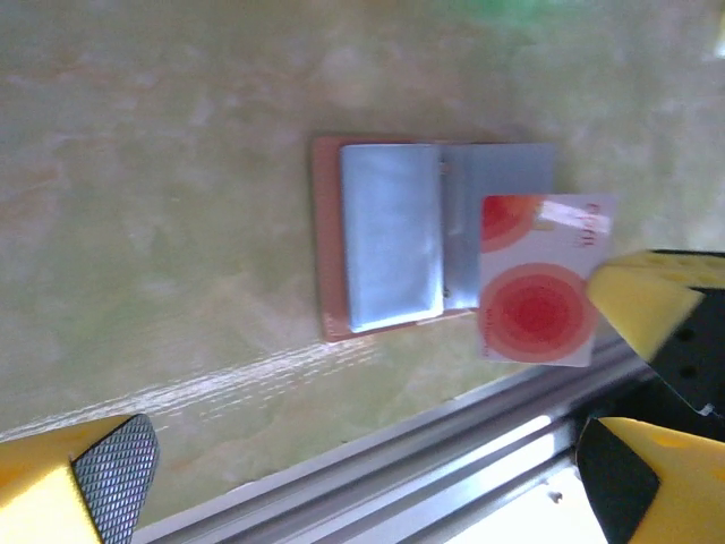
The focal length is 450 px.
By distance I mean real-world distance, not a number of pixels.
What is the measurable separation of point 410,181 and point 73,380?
0.180m

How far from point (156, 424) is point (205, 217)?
0.096 m

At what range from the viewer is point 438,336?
0.274m

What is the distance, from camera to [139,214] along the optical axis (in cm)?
18.6

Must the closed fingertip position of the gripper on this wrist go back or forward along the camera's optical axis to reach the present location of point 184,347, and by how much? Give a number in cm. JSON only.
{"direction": "forward", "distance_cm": 10.7}

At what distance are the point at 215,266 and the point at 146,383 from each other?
6.0 cm

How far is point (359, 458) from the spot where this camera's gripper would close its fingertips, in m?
0.183

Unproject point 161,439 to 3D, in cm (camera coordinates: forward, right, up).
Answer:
(20.2, -9.2, -7.7)

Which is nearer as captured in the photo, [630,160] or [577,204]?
[577,204]

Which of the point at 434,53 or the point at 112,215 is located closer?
the point at 112,215

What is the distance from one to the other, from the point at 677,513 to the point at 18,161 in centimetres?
21.5

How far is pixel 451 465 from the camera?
0.296 m

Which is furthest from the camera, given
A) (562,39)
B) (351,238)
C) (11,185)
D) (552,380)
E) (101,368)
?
(552,380)

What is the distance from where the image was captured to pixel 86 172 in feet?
0.574

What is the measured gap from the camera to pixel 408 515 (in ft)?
0.931

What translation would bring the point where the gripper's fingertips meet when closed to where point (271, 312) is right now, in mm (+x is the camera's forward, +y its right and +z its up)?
(125, -46, 10)

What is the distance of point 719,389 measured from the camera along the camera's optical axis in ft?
0.589

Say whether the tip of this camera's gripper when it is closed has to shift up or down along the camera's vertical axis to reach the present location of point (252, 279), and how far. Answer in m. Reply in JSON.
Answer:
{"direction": "up", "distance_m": 0.026}

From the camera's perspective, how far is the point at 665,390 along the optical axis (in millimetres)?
369

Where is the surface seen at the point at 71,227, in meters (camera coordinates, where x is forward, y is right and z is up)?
(0.175, -0.115, 0.018)

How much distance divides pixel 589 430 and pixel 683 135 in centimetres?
39.9

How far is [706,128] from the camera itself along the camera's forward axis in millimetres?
394

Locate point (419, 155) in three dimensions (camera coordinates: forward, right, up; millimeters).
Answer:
(237, 30, 62)

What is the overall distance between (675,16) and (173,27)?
38.1cm

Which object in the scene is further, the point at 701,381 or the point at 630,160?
the point at 630,160

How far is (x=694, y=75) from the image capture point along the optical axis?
0.374 meters

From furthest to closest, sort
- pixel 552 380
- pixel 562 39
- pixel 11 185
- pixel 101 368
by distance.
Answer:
pixel 552 380 > pixel 562 39 > pixel 101 368 > pixel 11 185
